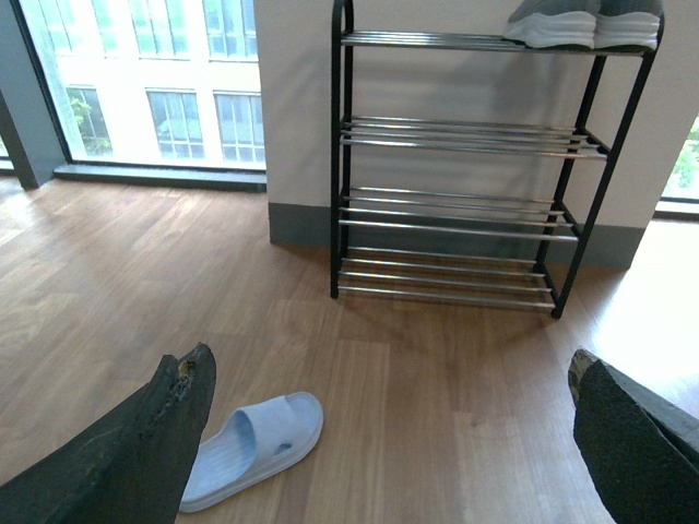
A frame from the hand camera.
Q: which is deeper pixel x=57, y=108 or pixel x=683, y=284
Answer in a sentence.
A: It would be pixel x=57, y=108.
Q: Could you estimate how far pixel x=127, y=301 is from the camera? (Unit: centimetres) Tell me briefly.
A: Somewhere near 92.5cm.
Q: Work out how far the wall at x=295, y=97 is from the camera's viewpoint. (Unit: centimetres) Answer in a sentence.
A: The depth is 98.9cm.
